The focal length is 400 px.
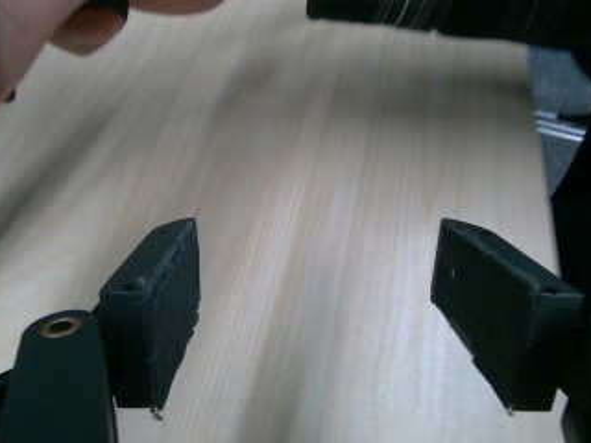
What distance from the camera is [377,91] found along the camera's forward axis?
0.266 metres

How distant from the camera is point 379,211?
21.5cm

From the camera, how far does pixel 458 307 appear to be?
93 mm

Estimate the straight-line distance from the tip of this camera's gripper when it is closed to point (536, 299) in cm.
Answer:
5.6

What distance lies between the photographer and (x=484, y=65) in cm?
29.1

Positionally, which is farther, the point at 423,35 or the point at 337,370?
the point at 423,35

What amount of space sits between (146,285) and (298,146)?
0.176 metres

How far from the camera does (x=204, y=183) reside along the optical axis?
215mm

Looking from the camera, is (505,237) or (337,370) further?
(505,237)

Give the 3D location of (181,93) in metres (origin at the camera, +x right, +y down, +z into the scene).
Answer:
(-0.072, -0.082, 0.250)

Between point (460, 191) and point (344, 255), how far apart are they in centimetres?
8.2

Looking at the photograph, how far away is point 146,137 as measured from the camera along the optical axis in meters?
0.229

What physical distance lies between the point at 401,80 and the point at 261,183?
131 millimetres

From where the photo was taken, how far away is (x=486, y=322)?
83 mm

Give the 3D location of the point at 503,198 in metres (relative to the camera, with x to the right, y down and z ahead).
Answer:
(0.116, -0.013, 0.227)

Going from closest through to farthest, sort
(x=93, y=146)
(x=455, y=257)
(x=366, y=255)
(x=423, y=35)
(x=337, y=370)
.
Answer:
1. (x=455, y=257)
2. (x=337, y=370)
3. (x=366, y=255)
4. (x=93, y=146)
5. (x=423, y=35)

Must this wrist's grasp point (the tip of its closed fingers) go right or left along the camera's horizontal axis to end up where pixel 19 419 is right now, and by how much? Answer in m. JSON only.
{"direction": "left", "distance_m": 0.040}

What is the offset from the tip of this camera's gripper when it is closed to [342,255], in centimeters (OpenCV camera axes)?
(1.7, 1.0, 8.6)

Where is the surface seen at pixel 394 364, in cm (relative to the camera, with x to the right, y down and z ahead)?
(4.2, 6.2, 17.3)

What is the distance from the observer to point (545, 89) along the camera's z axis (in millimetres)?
1328

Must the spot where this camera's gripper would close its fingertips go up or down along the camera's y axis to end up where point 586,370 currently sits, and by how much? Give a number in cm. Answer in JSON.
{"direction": "down", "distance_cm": 1.8}

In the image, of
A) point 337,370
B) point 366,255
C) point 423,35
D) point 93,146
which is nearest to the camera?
point 337,370

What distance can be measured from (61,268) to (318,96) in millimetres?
178

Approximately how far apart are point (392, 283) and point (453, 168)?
87mm

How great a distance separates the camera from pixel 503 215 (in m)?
0.221

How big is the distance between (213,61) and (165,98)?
0.152ft

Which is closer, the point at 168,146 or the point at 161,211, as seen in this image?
the point at 161,211
